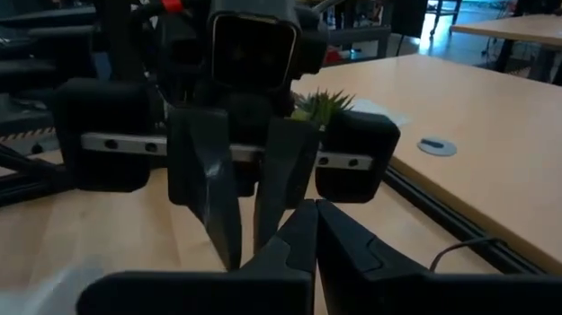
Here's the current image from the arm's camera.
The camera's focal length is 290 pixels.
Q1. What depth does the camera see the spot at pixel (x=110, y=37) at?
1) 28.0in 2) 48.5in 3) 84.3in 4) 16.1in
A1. 4)

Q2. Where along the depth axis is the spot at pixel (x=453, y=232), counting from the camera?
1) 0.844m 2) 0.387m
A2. 2)

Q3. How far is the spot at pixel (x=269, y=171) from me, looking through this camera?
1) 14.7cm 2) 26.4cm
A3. 1)

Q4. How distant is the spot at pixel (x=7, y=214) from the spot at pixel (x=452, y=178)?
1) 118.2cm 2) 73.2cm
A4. 2)

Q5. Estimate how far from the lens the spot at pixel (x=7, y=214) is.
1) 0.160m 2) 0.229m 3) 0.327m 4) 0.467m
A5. 4)

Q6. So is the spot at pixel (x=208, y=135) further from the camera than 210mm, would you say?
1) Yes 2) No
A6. 2)

